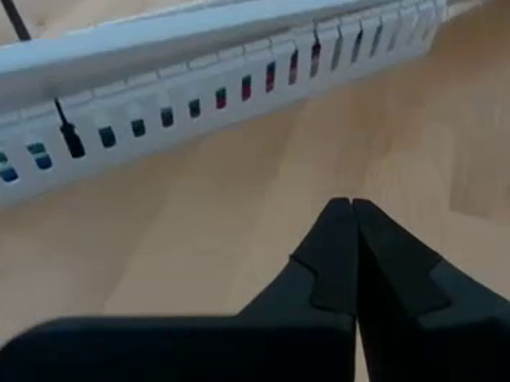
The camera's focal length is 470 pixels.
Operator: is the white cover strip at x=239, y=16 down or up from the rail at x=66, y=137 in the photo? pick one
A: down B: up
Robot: B: up
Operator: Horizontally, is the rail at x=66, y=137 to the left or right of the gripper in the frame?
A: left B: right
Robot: A: left
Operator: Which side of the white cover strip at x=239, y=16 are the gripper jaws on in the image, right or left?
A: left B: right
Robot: B: right
